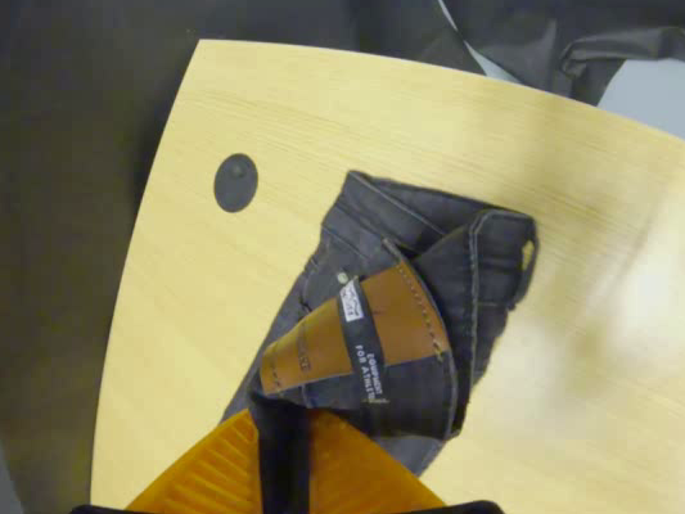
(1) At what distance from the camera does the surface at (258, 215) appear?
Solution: 35.0 centimeters
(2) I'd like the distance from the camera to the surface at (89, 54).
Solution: 30.1 centimeters
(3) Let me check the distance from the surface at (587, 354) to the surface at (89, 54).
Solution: 48.9 centimeters
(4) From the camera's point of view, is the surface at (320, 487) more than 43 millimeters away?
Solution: yes
